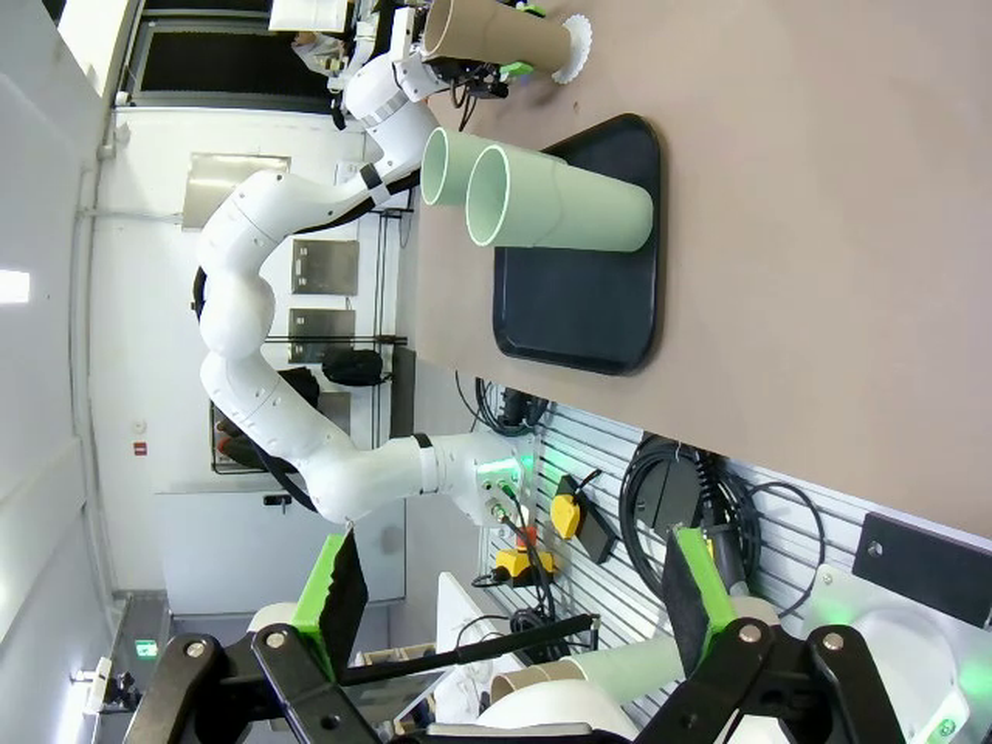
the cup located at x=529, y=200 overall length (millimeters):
172
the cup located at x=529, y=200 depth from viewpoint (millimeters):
426
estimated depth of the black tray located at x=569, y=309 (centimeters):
63
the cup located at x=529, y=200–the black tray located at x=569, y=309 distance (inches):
9
